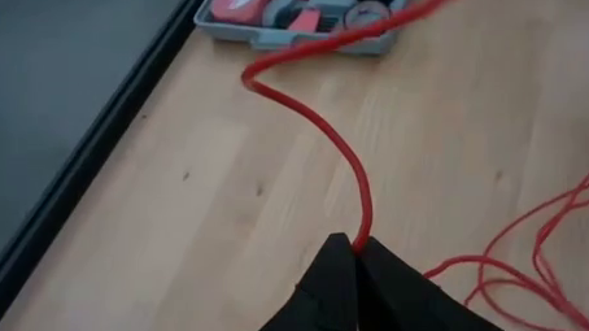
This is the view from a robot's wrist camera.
the spot at pixel (x=18, y=20) depth (centimeters) = 225
the spot at pixel (x=232, y=151) range from camera (centimeters) = 36
spatial distance the spot at pixel (x=165, y=325) to the spot at pixel (x=153, y=252) (centimeters) = 6
